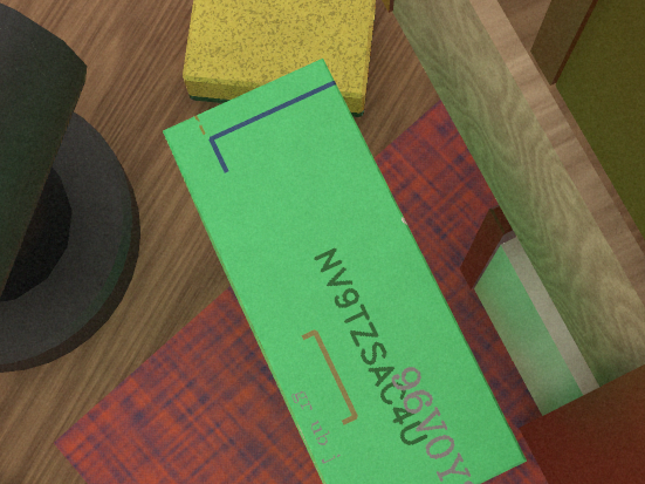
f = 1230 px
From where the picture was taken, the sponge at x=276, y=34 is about 62.3 centimeters away.
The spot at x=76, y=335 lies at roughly 59.8 centimeters from the camera.
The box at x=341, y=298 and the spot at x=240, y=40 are 24.5 centimeters apart.
